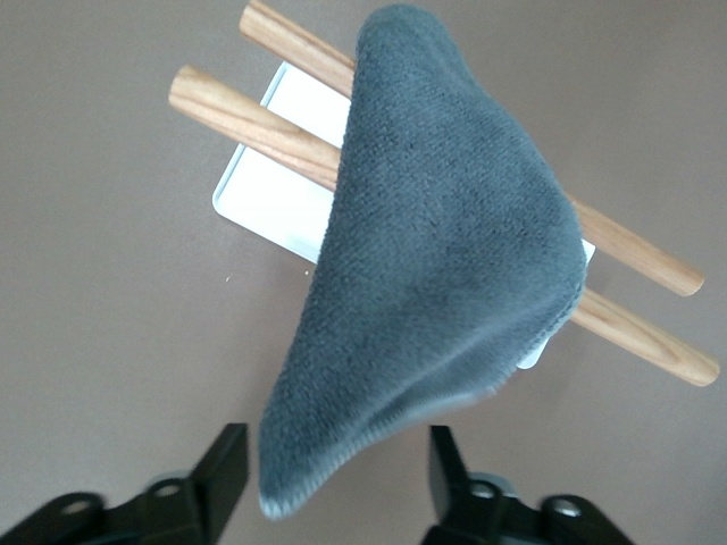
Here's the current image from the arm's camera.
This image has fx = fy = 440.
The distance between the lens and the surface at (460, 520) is 9.7 cm.
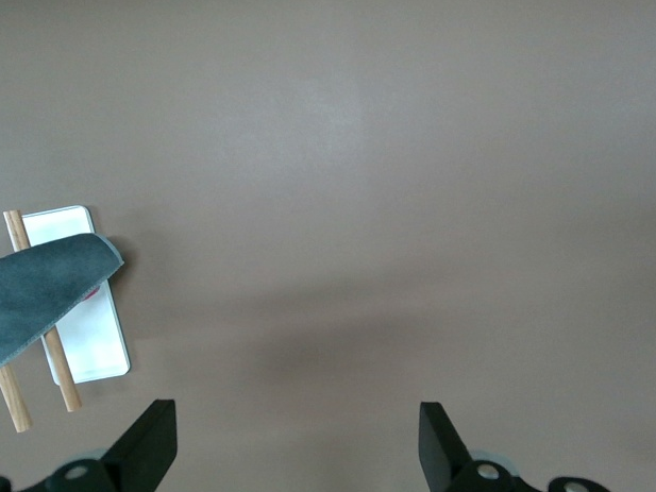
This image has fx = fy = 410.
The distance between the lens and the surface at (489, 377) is 58.9 cm.
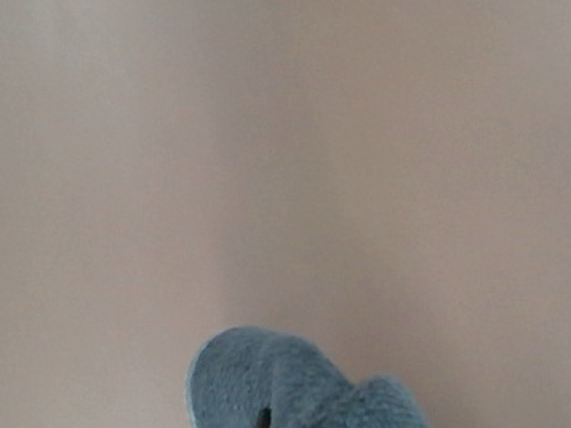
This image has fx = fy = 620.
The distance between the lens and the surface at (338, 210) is 47.3 cm.
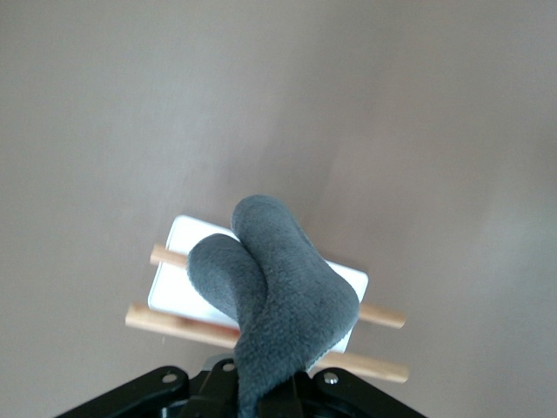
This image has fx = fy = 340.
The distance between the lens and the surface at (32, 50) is 33.6 cm.
